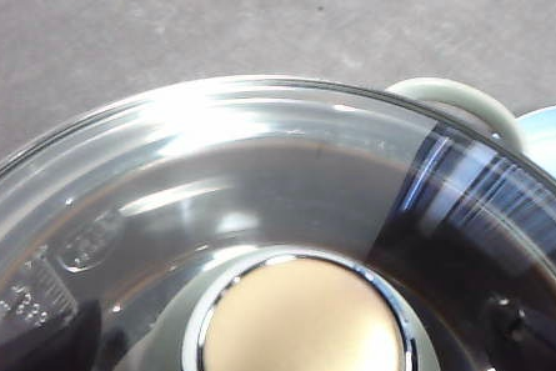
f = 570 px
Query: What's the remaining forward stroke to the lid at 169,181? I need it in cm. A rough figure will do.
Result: ~8 centimetres
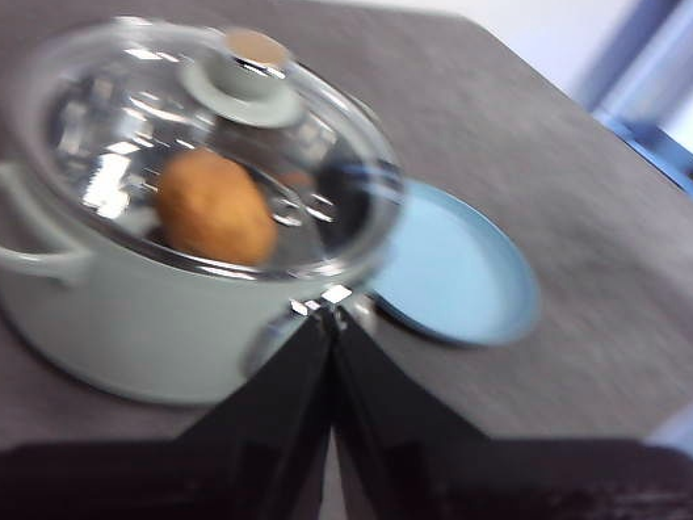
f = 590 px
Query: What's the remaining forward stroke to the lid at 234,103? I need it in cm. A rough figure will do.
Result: ~21 centimetres
